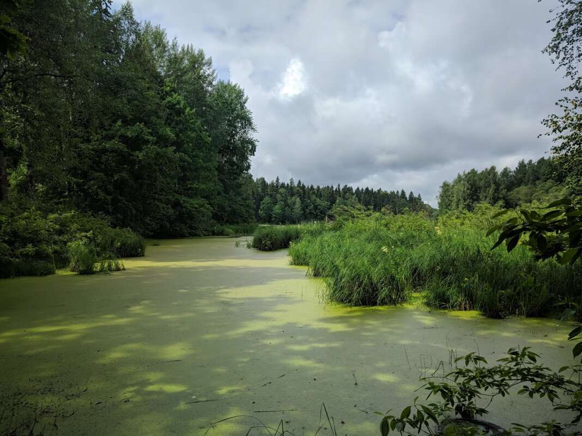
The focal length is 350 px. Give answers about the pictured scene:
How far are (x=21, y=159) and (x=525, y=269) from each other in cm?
773

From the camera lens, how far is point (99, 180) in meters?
9.55

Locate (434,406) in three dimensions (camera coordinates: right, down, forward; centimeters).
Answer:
(40, 53, 99)

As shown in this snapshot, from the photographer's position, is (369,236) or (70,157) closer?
(369,236)

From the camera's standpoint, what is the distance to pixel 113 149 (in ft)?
32.2

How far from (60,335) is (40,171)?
597cm

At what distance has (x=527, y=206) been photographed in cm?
564

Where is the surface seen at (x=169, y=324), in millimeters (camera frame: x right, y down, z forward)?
(-893, 783, 2592)

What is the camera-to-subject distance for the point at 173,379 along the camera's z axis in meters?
1.70

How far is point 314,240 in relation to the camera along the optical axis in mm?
6840

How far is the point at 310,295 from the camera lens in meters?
3.64

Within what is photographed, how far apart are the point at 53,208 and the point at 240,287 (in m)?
4.97

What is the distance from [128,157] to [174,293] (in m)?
7.88

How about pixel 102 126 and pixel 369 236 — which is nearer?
pixel 369 236

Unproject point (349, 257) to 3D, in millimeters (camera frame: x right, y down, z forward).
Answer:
(691, 473, 4188)

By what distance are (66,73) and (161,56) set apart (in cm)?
1194

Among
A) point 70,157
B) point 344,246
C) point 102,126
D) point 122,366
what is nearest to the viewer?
point 122,366

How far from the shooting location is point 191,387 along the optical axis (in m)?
1.62

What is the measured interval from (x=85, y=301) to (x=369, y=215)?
609cm

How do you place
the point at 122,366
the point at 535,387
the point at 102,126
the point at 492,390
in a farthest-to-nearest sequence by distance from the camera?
the point at 102,126
the point at 122,366
the point at 492,390
the point at 535,387

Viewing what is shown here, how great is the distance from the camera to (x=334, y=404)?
146cm

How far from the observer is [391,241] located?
507 centimetres

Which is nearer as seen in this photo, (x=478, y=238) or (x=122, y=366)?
(x=122, y=366)
